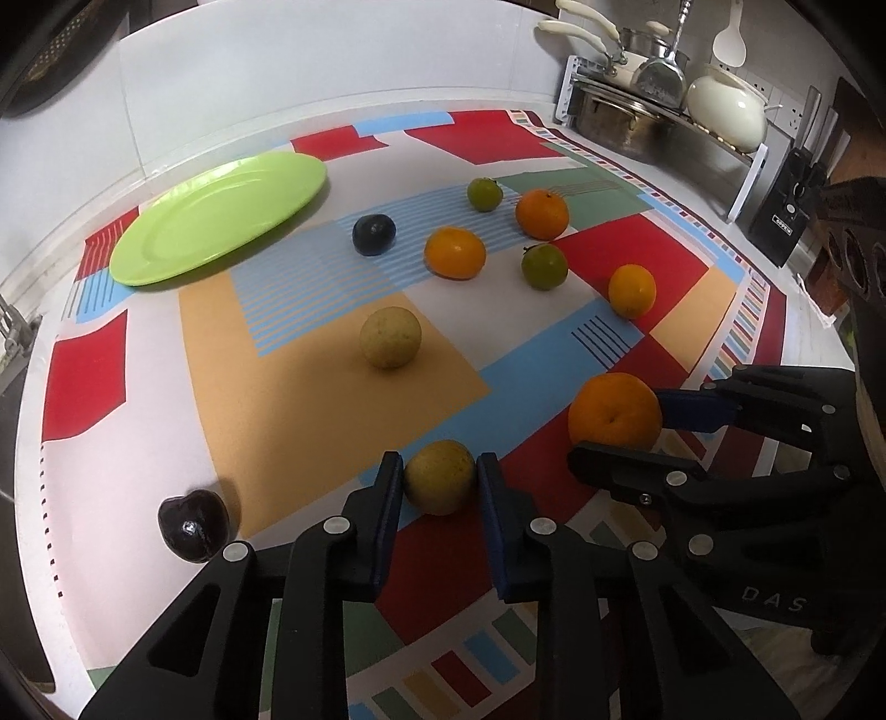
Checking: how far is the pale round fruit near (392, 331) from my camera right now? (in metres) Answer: ~0.143 m
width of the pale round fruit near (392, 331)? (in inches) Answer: ~1.1 in
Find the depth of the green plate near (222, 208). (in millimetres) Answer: ~238 mm
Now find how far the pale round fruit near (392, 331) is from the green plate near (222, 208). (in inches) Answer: ~9.6 in
